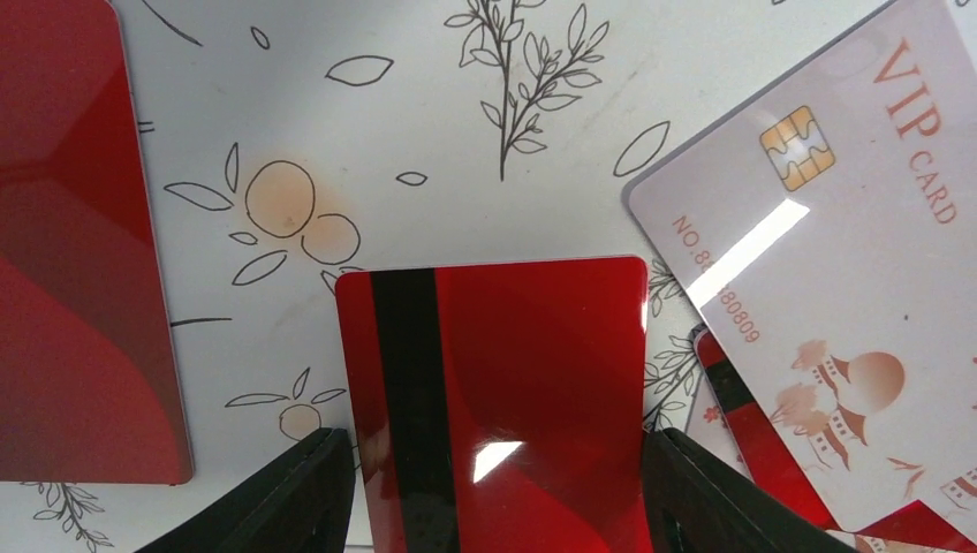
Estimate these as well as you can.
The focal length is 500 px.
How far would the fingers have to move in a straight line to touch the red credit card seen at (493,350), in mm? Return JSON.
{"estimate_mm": 22}
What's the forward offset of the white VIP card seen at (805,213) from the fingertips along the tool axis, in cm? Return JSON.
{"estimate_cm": 0.8}
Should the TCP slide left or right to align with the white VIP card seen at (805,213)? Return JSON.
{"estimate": "right"}
